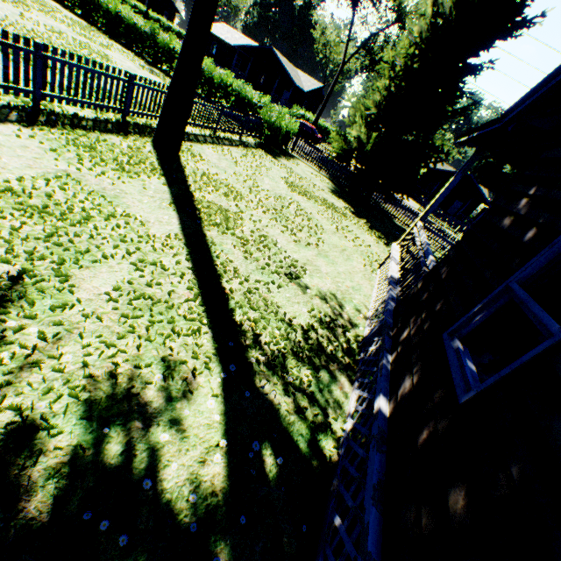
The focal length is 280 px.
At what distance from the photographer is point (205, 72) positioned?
19.4 meters

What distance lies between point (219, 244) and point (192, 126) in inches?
329

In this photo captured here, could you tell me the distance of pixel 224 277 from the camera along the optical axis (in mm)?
5262

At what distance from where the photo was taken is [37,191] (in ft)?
15.1

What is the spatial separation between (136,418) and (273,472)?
1574mm

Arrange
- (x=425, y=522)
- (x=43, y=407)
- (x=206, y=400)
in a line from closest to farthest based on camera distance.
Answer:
1. (x=425, y=522)
2. (x=43, y=407)
3. (x=206, y=400)

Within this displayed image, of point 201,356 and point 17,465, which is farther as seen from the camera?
point 201,356

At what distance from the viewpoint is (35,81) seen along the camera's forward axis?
643 centimetres

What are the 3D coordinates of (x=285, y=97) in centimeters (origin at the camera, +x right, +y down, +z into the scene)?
(78, -2969, 4556)

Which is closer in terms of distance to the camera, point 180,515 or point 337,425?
point 180,515

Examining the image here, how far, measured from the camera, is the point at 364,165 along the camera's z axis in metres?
16.8

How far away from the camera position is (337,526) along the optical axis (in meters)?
2.72

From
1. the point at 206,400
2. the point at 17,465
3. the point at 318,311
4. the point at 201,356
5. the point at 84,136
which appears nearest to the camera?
the point at 17,465

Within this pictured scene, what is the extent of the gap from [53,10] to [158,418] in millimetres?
26981

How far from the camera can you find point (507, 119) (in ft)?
14.6

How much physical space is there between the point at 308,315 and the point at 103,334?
359 cm

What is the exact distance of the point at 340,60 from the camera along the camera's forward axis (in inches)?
2872

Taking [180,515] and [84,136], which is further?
[84,136]

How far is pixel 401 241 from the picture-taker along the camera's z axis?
9.34 m

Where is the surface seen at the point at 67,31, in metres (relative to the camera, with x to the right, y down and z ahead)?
(-11.47, -13.45, 15.13)

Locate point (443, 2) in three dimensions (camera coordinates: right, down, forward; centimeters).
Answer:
(801, -1364, 1375)

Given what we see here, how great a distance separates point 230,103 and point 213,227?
1755cm

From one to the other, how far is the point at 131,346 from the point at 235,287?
2196 mm
